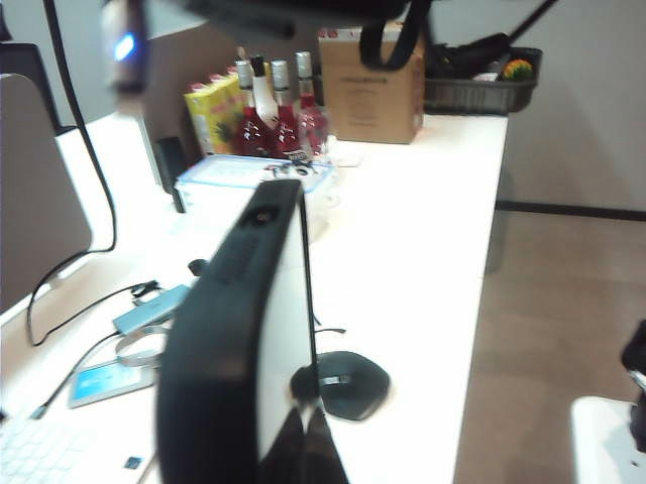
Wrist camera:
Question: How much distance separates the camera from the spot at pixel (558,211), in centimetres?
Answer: 233.3 centimetres

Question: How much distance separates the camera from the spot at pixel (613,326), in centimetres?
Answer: 165.0 centimetres

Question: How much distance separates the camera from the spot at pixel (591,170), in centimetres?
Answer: 218.0 centimetres

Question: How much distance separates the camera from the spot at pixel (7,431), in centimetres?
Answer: 55.4 centimetres

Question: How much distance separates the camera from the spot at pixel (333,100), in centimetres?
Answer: 128.3 centimetres

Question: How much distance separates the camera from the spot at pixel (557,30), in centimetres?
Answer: 192.5 centimetres

